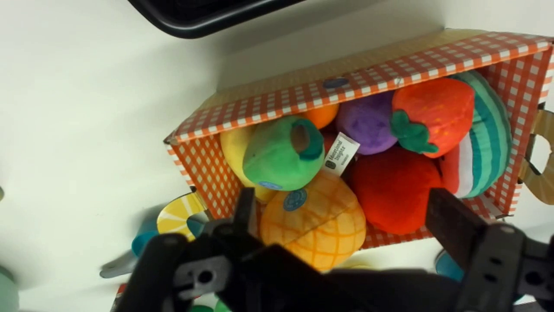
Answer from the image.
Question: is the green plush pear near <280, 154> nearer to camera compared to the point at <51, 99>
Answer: Yes

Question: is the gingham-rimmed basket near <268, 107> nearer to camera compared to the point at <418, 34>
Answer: Yes

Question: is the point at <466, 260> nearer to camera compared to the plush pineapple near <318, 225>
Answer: Yes

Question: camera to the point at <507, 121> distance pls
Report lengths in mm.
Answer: 233mm

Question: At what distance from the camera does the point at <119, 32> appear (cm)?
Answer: 27.7cm

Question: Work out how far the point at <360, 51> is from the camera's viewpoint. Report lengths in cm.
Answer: 30.0cm

